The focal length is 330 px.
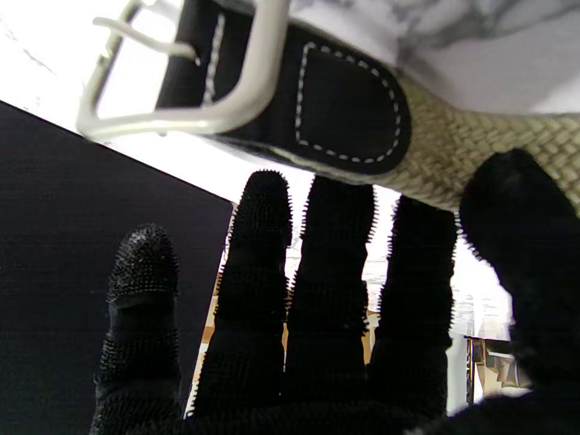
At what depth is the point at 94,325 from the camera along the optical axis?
0.505ft

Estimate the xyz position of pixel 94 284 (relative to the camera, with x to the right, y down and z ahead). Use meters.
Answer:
(-0.091, 0.031, 0.156)

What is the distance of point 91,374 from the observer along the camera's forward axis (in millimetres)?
151

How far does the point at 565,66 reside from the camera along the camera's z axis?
0.256ft

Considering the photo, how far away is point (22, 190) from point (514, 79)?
0.611ft

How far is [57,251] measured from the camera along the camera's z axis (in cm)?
14.9

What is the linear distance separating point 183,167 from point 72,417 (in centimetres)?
12.4

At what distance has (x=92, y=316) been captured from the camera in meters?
0.15

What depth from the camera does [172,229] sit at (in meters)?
0.18

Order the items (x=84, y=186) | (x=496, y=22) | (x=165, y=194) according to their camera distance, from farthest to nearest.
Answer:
(x=165, y=194) > (x=84, y=186) > (x=496, y=22)

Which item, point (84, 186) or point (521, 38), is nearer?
point (521, 38)

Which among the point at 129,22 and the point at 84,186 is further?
the point at 84,186

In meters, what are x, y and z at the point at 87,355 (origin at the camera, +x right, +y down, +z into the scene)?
(-0.092, 0.063, 0.151)

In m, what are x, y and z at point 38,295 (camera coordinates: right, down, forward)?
(-0.107, 0.033, 0.143)

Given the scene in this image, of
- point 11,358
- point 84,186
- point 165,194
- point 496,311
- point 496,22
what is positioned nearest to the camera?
point 496,22

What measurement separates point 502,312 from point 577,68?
0.46 metres

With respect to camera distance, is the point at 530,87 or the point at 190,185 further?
the point at 190,185

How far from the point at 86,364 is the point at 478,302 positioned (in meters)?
0.42

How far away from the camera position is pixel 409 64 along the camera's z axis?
0.286ft

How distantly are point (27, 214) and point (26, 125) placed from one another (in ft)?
0.13

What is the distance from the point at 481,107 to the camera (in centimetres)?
9.6

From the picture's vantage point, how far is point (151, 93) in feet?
0.39

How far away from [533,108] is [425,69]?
36mm
